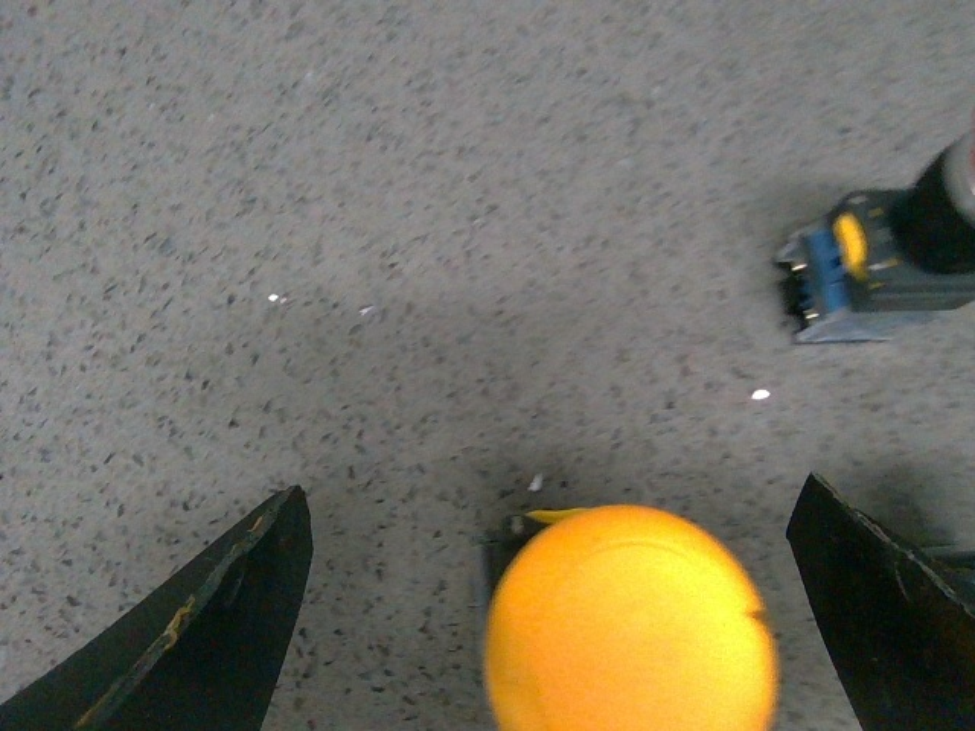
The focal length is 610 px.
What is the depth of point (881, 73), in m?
0.22
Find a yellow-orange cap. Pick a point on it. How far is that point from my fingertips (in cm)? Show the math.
Where the fingertips would meet: pixel (548, 484), depth ≈ 10.2 cm
Yellow-orange cap: pixel (628, 625), depth ≈ 7.6 cm
Ahead = object depth − fingertip depth = 7.6 − 10.2 = -2.6 cm
Right of the fingertips ≈ 0.8 cm
Down from the fingertips ≈ 1.3 cm
Distance = √(ahead² + right² + down²) = √((-2.6)² + 0.8² + 1.3²) = 3.0 cm
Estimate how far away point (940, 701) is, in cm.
7.1
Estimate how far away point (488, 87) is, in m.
0.20
